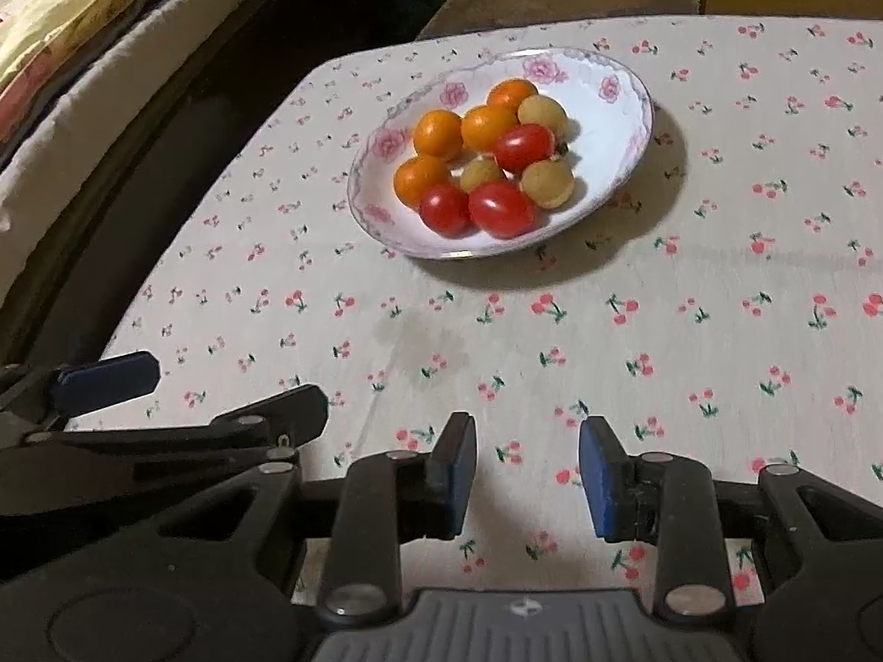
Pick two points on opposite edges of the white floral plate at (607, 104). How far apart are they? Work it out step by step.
True span ≈ 18.5 cm
Opposite edges: (350, 204), (652, 107)
Apparent span = √((652 - 350)² + (204 - 107)²) = 317 px
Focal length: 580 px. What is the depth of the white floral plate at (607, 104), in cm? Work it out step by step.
Distance = focal length × true span / apparent span = 580 × 18.5 / 317 = 33.8 cm
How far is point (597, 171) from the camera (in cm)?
32.4
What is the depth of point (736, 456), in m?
0.220
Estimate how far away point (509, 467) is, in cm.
24.7
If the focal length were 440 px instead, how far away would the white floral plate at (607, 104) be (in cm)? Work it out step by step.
Distance = focal length × true span / apparent span = 440 × 18.5 / 317 = 25.7 cm
